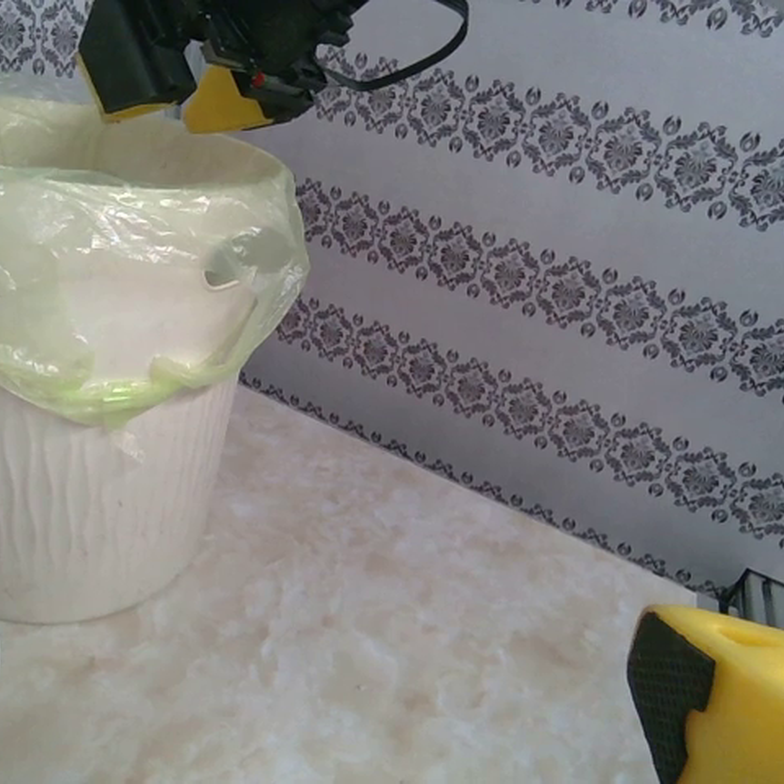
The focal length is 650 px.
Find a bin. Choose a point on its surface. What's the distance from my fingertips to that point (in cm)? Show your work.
Where the fingertips would meet: pixel (311, 631), depth ≈ 9.4 cm
Bin: pixel (67, 278), depth ≈ 28.9 cm
Ahead = object depth - fingertip depth = 28.9 - 9.4 = 19.5 cm
Right of the fingertips ≈ -10.8 cm
Down from the fingertips ≈ -8.8 cm
Total distance = √(ahead² + right² + down²) = √(19.5² + (-10.8)² + (-8.8)²) = 24.0 cm
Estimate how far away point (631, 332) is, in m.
0.607
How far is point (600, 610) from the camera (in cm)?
53.9
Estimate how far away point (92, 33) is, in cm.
31.9
